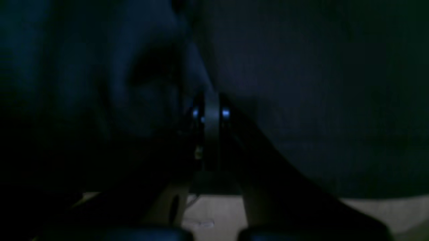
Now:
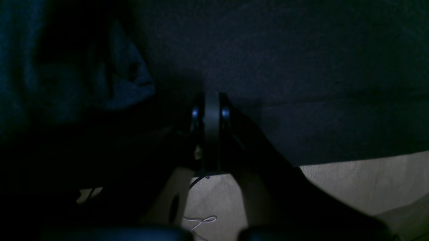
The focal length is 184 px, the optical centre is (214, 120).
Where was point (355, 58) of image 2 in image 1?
[404, 107]
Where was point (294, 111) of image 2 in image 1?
[339, 147]
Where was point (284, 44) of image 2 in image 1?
[341, 88]
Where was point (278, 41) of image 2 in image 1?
[336, 84]
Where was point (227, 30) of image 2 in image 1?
[290, 69]
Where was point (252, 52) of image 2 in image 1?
[310, 91]
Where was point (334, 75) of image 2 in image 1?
[383, 120]
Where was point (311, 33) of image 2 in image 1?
[368, 81]
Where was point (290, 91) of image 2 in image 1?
[339, 129]
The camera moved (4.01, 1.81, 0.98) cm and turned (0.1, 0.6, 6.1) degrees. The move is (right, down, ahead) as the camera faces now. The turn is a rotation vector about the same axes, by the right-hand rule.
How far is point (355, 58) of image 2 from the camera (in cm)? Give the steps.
Match in image 1: (404, 107)
Lens distortion: small
With the camera's turn undone = (404, 107) rotated by (-0.1, -0.6, -6.1) degrees = (398, 88)
Shift in x = 398 − 355 = 43 px
Pixels from centre = 398 − 214 = 184 px
Depth = (focal length × move right − pixels from centre × move ahead) / shift = (184 × 4.01 − 184 × 0.98) / 43 = (737.84 − 180.32) / 43 = 557.52 / 43 = 13.0 cm
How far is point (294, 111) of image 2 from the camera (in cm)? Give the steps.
Match in image 1: (339, 147)
Lens distortion: small
With the camera's turn undone = (339, 147) rotated by (-0.1, -0.6, -6.1) degrees = (338, 134)
Shift in x = 338 − 294 = 44 px
Pixels from centre = 338 − 214 = 124 px
Depth = (focal length × move right − pixels from centre × move ahead) / shift = (184 × 4.01 − 124 × 0.98) / 44 = (737.84 − 121.52) / 44 = 616.32 / 44 = 14.0 cm
